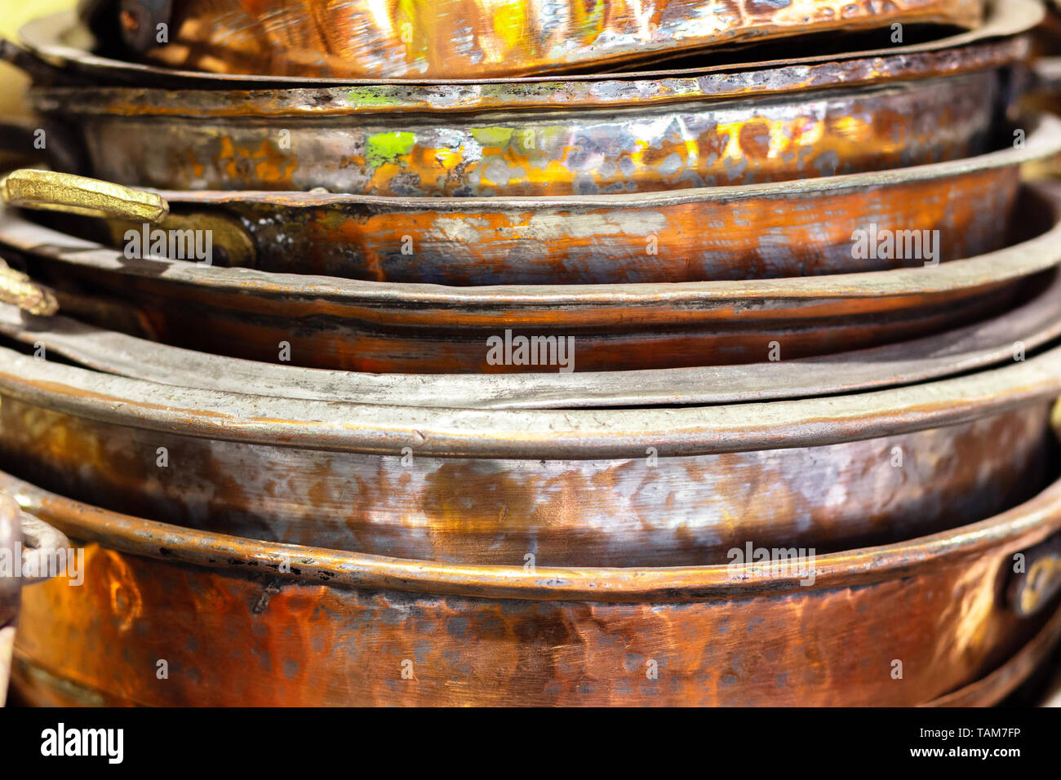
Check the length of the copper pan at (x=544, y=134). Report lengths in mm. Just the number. 340
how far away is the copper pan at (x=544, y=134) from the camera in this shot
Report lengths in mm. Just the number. 460
